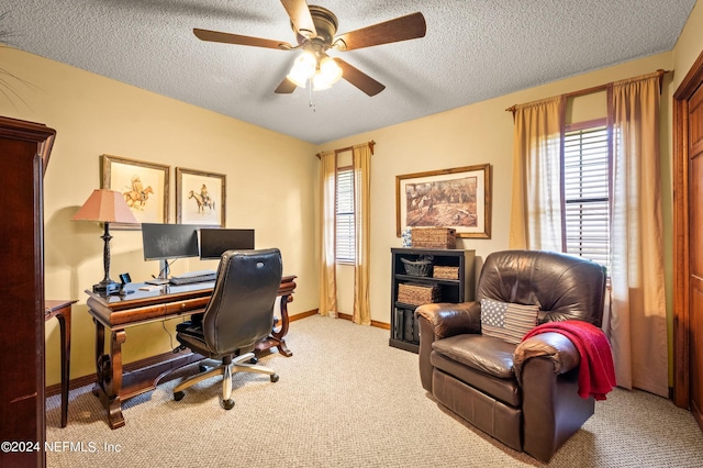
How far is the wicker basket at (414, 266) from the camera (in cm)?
335.0
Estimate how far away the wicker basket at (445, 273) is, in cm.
315.2
